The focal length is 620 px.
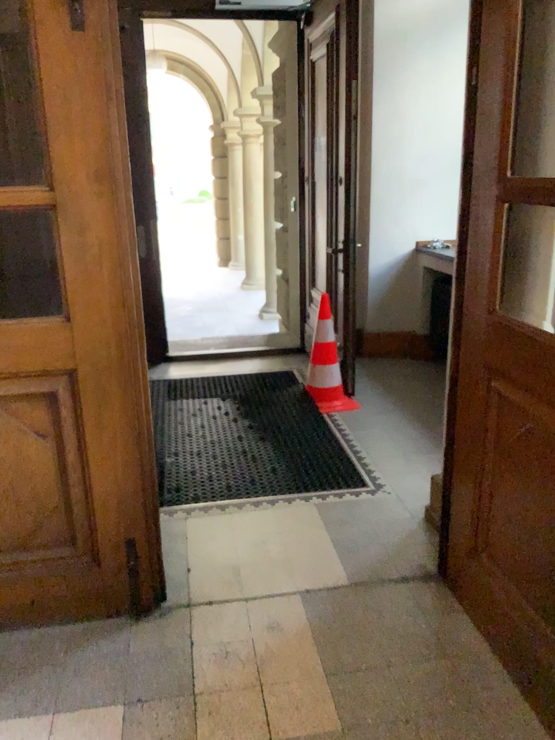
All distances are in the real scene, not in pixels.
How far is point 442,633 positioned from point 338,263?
8.65 ft

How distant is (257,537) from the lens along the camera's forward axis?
8.66ft

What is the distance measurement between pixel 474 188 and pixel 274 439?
2072mm

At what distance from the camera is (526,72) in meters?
1.79

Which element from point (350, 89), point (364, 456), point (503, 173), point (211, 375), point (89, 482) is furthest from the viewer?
point (211, 375)

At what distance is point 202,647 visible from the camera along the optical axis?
6.61 feet

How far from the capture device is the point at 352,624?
2102mm

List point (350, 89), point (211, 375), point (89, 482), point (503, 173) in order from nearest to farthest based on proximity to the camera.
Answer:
point (503, 173)
point (89, 482)
point (350, 89)
point (211, 375)

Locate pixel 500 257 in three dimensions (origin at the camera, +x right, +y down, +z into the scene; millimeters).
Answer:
(712, -333, 1979)

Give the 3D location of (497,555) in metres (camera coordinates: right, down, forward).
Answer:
(0.67, 0.59, 1.90)

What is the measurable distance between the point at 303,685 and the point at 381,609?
0.43 metres

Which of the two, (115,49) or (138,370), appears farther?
(138,370)

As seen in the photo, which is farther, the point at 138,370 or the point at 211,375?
the point at 211,375

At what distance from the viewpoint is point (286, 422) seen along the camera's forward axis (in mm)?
3859

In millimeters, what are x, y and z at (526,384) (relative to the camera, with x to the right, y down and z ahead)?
(666, 60, 1659)

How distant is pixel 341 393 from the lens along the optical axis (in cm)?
407

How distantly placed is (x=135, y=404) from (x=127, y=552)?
1.72 ft

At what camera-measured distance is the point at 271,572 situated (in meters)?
2.40

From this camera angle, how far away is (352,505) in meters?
2.86

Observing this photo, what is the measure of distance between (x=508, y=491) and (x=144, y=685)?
4.03 feet

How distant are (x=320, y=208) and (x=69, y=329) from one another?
2665 mm

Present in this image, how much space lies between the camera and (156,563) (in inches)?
84.4

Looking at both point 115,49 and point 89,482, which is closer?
point 115,49
